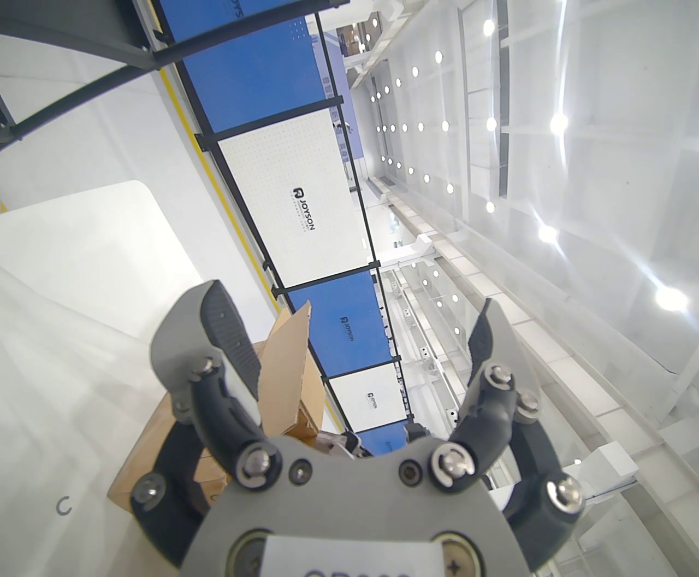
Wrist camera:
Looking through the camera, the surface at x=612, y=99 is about 202.0 in away.
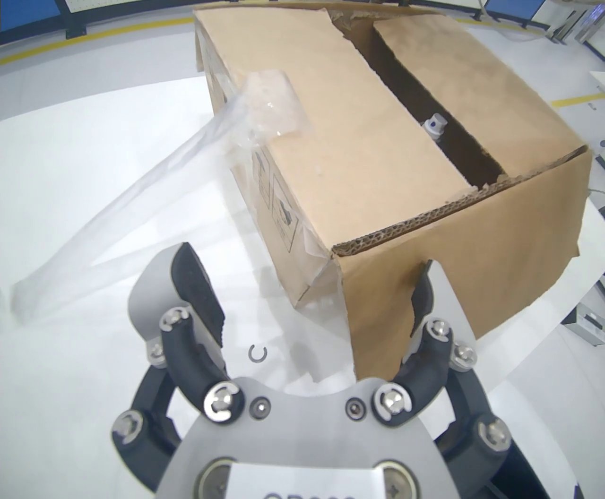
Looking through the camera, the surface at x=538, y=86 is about 88.1 in away.
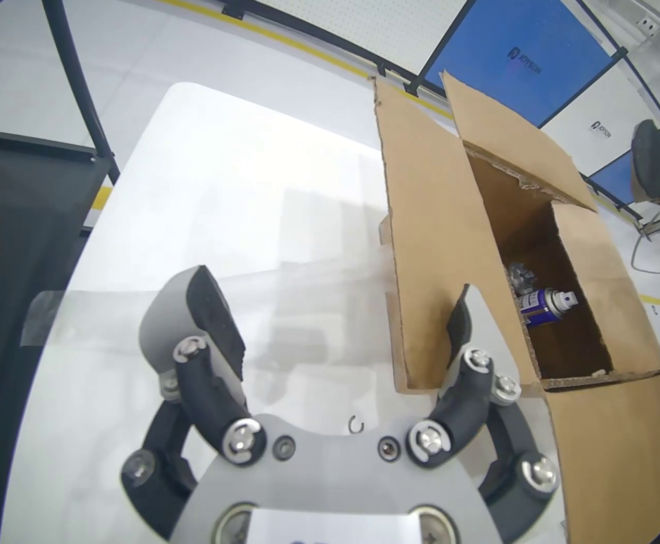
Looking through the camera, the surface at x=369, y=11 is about 63.4 in away.
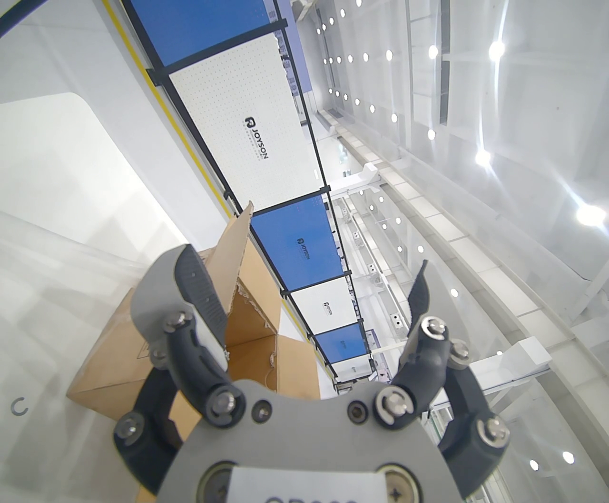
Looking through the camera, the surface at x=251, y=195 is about 100.7 in away.
